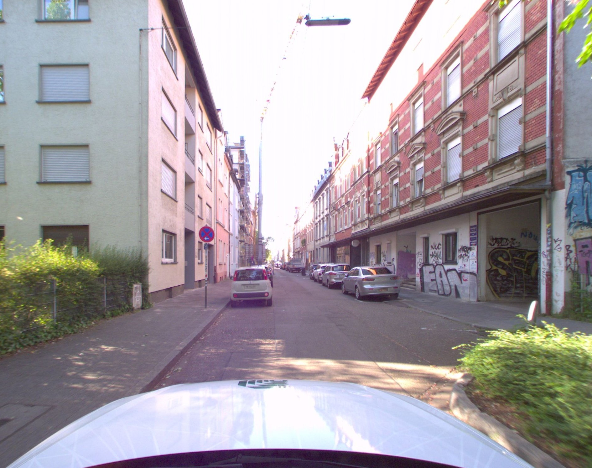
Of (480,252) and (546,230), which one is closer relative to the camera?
(546,230)

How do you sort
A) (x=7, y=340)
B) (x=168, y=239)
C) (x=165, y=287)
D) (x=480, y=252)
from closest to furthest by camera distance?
1. (x=7, y=340)
2. (x=165, y=287)
3. (x=480, y=252)
4. (x=168, y=239)

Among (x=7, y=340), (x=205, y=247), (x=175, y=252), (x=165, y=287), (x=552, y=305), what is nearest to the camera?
(x=7, y=340)

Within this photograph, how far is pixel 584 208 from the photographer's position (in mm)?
9225

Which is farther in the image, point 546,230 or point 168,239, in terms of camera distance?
point 168,239

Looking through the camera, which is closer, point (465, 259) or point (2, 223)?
point (2, 223)

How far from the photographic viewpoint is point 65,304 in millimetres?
5675

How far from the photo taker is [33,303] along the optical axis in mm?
4788

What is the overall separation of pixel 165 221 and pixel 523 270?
13.7 metres

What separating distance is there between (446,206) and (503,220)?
7.30 feet

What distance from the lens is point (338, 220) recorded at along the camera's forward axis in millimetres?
35263

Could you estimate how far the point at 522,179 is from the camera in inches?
407

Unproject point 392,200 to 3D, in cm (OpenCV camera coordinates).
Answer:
(597, -203, 2062)

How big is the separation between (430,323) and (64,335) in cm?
881

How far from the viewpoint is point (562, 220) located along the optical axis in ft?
30.3

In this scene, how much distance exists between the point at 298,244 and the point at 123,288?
69.8 metres

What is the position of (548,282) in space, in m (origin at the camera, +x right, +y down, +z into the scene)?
(6.88, 1.38, 9.29)

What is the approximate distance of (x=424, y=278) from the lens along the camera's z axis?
16045mm

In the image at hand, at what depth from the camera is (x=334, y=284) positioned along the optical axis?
20.2m

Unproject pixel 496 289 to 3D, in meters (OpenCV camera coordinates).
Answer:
(7.32, 2.12, 12.19)

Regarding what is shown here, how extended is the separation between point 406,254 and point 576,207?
10.4m

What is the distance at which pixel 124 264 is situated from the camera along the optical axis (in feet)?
27.1

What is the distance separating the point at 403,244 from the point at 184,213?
13.0 meters
